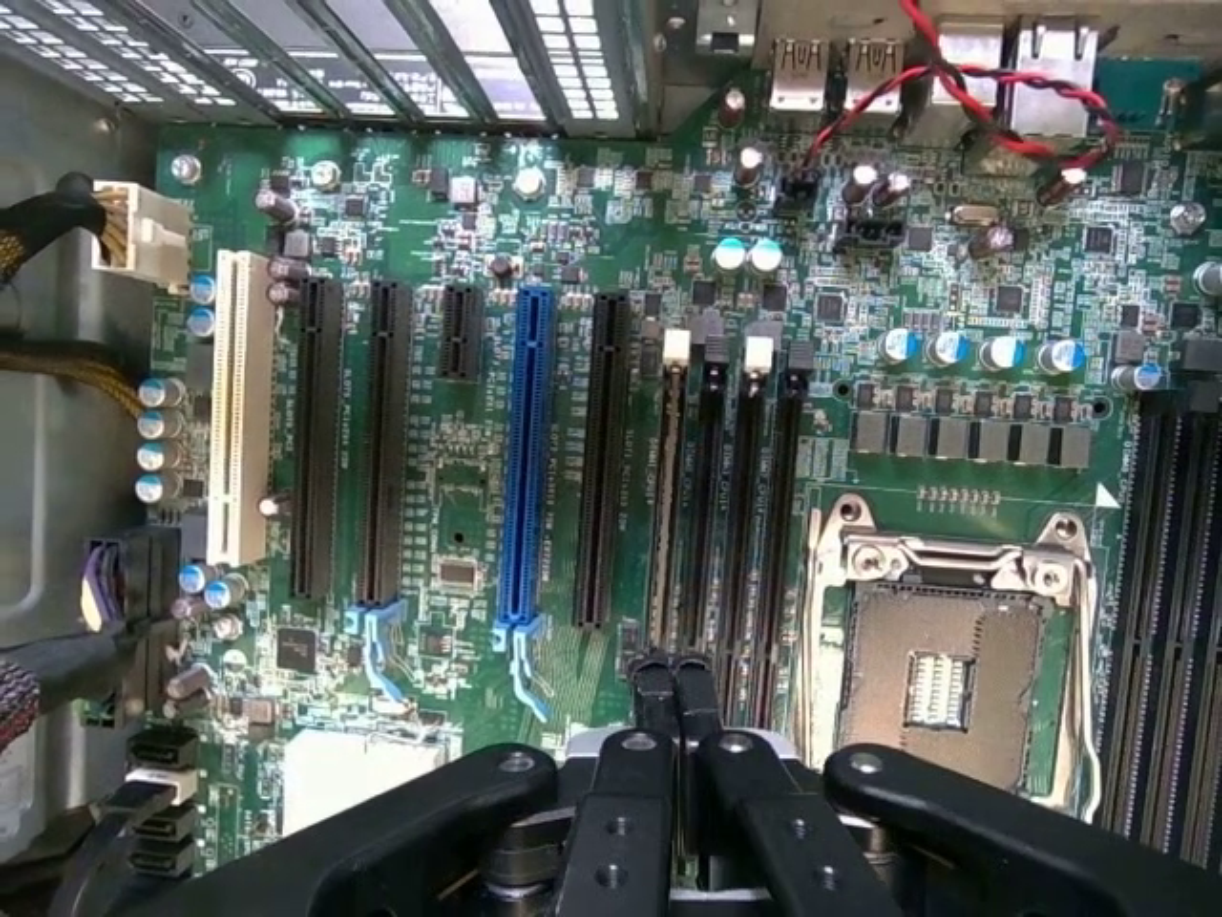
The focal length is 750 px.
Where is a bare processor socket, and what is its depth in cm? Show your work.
Location: (949, 658)
Endpoints: (804, 639), (1088, 662)
Span in the image = √((1088 − 804)² + (662 − 639)²) = 285 px
Actual span ≈ 7.4 cm
Distance = focal length × actual span ÷ span in the image = 750 × 7.4 ÷ 285 = 19.5 cm
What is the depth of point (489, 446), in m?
0.212
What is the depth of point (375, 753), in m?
0.215
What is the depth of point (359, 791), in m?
0.214
